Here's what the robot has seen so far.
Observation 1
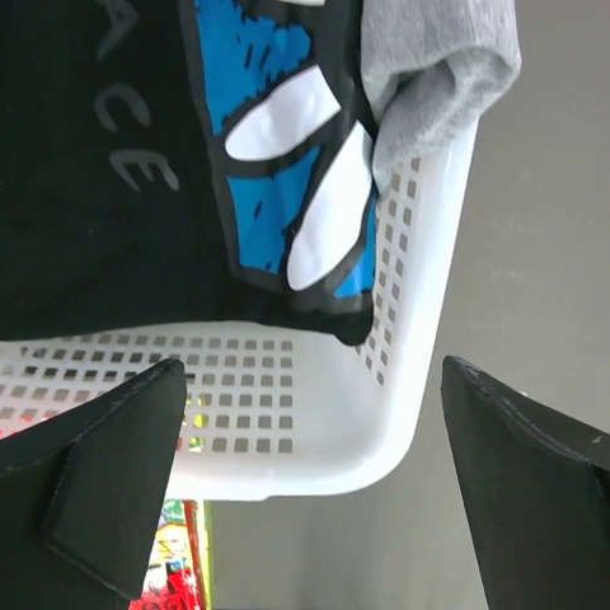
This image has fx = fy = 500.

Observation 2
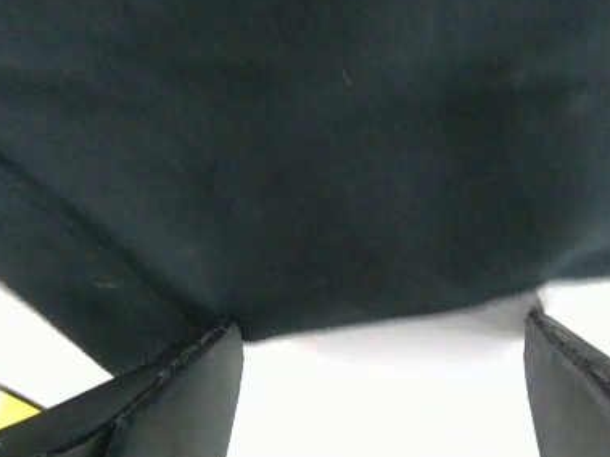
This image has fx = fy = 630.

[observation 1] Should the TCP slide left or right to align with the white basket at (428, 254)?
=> Right
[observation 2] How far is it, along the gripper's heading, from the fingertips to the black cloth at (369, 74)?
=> ~1.2 cm
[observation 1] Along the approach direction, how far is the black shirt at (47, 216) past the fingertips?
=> ~9.9 cm
